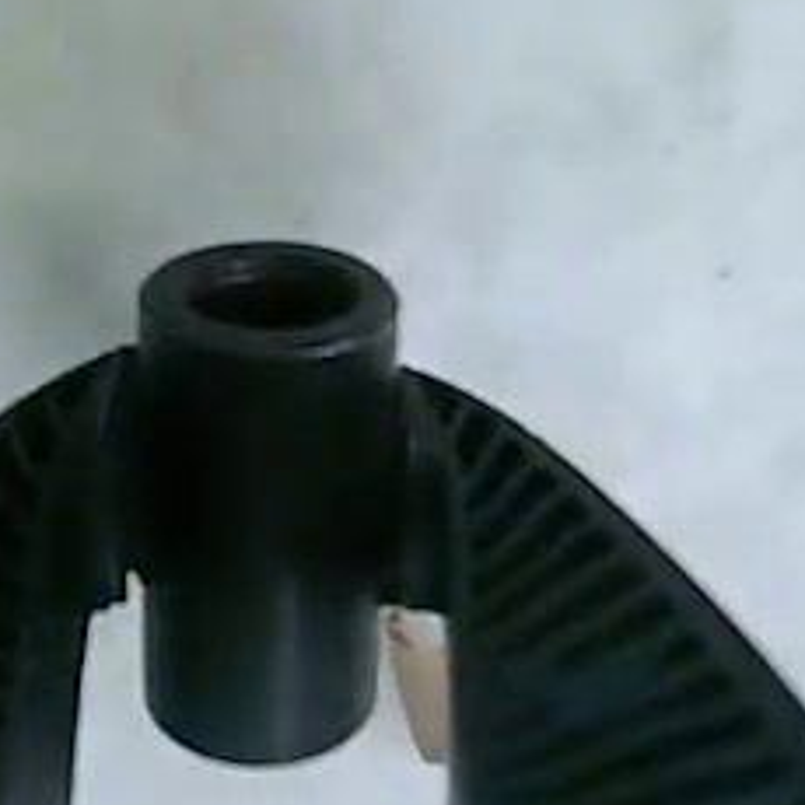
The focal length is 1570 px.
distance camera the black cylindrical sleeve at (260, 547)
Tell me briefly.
The black cylindrical sleeve at (260, 547) appears at a camera distance of 5 inches.
